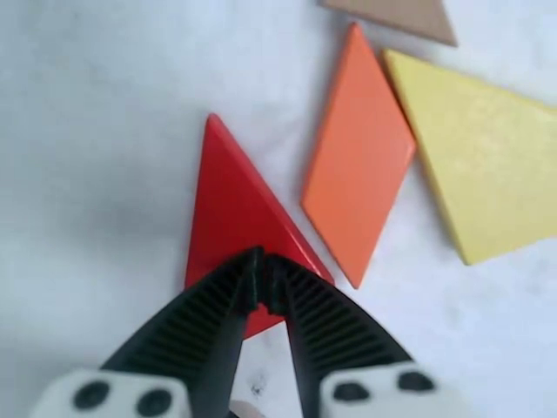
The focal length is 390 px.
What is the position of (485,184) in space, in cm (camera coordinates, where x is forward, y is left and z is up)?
(10.2, -5.1, 0.7)

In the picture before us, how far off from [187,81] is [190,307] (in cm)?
5.9

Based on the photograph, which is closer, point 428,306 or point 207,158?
point 207,158

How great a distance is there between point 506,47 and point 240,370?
0.439 ft

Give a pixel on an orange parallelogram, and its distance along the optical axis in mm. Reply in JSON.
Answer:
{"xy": [361, 186], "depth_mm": 109}

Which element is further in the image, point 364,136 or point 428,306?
point 428,306

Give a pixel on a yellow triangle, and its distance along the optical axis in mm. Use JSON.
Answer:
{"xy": [483, 166], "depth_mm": 100}

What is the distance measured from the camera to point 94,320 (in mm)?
143

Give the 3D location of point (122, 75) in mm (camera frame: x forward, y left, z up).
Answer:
(103, 43, 35)

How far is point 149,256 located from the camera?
129mm

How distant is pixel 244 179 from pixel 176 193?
23 millimetres

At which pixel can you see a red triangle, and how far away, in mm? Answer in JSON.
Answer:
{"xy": [231, 219], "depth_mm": 119}

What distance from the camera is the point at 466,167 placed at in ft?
0.328

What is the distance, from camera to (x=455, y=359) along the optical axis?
0.141 m

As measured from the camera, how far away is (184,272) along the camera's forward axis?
0.432ft

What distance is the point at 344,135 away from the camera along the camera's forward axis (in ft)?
0.334

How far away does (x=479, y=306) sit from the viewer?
131mm

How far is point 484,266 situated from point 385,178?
4.7 centimetres

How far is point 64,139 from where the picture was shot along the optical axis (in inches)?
4.42

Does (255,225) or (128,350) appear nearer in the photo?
(128,350)
